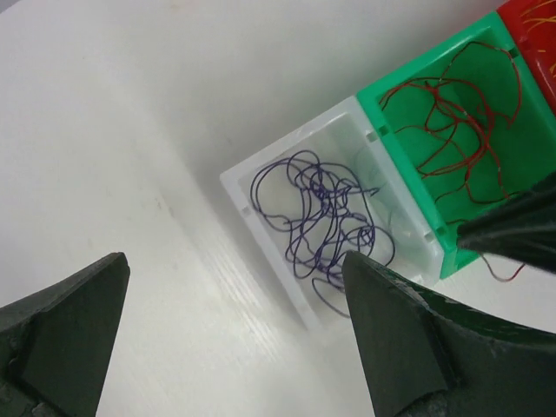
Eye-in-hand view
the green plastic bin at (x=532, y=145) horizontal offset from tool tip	24.0 cm right
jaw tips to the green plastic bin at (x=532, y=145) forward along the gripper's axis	14.9 cm
